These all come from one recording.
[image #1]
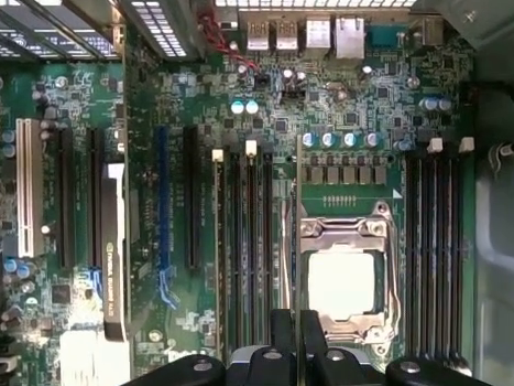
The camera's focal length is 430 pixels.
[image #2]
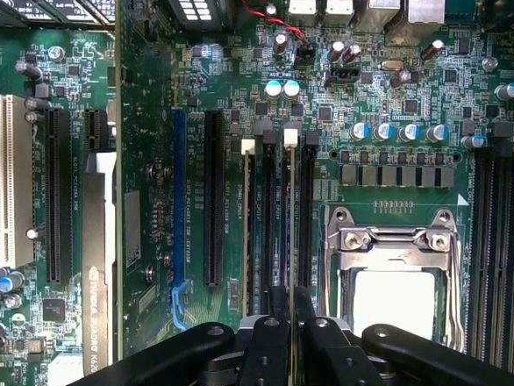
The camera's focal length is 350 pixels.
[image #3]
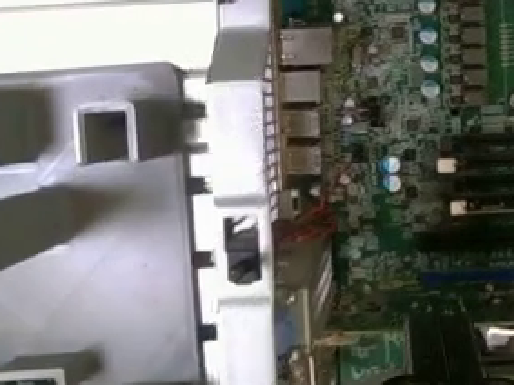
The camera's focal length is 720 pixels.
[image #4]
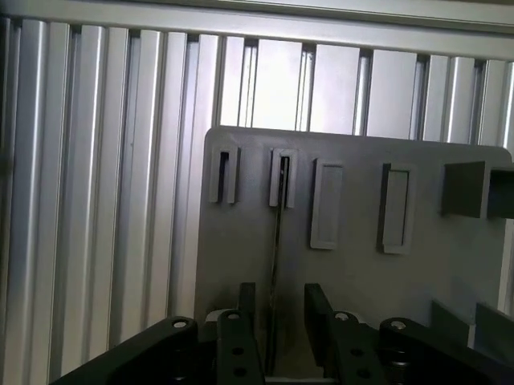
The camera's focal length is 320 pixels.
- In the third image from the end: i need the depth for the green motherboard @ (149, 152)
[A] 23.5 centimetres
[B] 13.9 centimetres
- [B] 13.9 centimetres
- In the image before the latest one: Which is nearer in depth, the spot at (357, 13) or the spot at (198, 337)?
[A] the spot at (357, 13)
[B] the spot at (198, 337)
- [A] the spot at (357, 13)
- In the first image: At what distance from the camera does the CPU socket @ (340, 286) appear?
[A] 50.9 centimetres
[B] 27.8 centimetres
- [B] 27.8 centimetres
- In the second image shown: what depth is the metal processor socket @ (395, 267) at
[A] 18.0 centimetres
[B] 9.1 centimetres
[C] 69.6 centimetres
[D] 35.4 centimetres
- [A] 18.0 centimetres
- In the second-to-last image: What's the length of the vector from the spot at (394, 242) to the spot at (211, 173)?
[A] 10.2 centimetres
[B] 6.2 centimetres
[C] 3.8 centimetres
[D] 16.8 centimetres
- [D] 16.8 centimetres
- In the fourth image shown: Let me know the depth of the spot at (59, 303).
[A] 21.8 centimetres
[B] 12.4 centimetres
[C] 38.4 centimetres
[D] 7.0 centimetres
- [A] 21.8 centimetres
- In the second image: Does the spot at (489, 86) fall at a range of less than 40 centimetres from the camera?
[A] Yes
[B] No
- [A] Yes
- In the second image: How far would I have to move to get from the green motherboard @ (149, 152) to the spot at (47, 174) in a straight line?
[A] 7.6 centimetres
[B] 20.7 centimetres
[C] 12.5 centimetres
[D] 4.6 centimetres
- [A] 7.6 centimetres
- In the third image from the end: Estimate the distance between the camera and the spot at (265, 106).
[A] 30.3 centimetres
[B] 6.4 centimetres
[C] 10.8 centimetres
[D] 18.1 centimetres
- [D] 18.1 centimetres
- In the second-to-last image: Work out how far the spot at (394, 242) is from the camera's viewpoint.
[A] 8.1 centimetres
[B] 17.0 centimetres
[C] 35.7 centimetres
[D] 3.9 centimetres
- [C] 35.7 centimetres
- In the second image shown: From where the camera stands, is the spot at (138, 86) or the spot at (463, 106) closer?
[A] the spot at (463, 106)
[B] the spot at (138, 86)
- [B] the spot at (138, 86)
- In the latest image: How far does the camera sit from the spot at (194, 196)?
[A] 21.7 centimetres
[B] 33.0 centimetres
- [A] 21.7 centimetres
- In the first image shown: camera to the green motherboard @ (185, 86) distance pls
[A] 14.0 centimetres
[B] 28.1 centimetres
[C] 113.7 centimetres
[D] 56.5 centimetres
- [B] 28.1 centimetres
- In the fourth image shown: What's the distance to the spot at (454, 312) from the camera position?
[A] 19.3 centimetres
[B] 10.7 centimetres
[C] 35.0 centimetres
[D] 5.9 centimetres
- [A] 19.3 centimetres
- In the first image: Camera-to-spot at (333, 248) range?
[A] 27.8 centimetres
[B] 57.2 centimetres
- [A] 27.8 centimetres
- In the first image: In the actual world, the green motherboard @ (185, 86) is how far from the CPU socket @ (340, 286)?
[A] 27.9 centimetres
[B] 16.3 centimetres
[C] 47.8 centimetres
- [B] 16.3 centimetres
